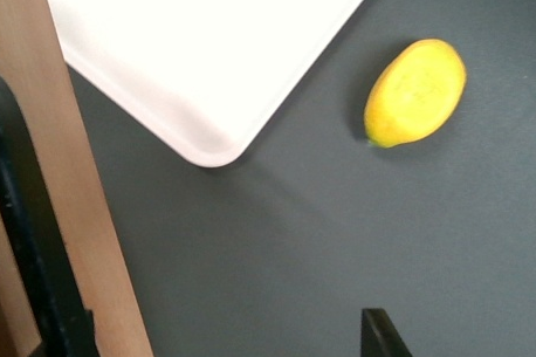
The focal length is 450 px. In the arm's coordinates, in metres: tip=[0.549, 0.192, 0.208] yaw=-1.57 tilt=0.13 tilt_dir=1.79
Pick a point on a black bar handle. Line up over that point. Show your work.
Black bar handle: pixel (13, 220)
Where the gripper would land: (276, 183)
Offset right in the image ≈ -0.039 m
Offset up in the image ≈ 0.047 m, after correcting for the viewing angle (in raw pixels, the point is below the landing spot)
Image right, in the arm's axes = (cos(yaw), sin(yaw)) = (cos(-1.57), sin(-1.57)) = (0.001, -1.000)
Image up, in the arm's axes = (-sin(yaw), cos(yaw)) = (1.000, 0.001)
Move = offset right × image right + offset up × image up = -0.039 × (0.001, -1.000) + 0.047 × (1.000, 0.001) = (0.047, 0.039) m
New position = tip + move = (0.549, 0.192) + (0.047, 0.039) = (0.596, 0.231) m
Distance to move = √(0.047² + 0.039²) = 0.061 m
Lined up to begin with (within 0.02 m)? 0.061 ≥ 0.02, so no
